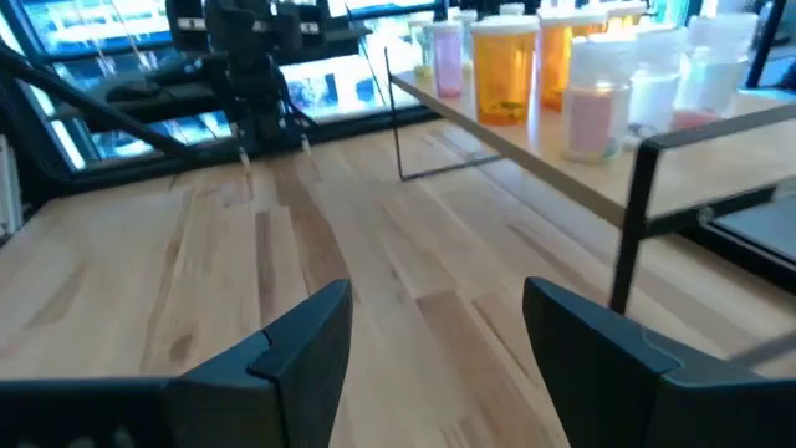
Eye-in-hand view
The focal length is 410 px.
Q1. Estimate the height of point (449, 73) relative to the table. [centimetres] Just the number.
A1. 16.3

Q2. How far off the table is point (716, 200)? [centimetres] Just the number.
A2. 14.8

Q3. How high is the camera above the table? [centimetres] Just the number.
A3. 24.2

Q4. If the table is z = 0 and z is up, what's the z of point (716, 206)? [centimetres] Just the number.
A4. 14.5

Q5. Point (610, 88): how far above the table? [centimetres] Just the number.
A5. 18.7

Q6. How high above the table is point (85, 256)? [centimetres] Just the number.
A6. 0.0

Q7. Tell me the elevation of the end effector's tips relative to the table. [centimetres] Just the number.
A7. 16.9

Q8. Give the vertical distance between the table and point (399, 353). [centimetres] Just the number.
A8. 0.0

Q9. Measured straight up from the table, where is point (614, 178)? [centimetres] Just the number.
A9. 14.6

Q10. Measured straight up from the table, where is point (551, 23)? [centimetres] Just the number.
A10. 20.7

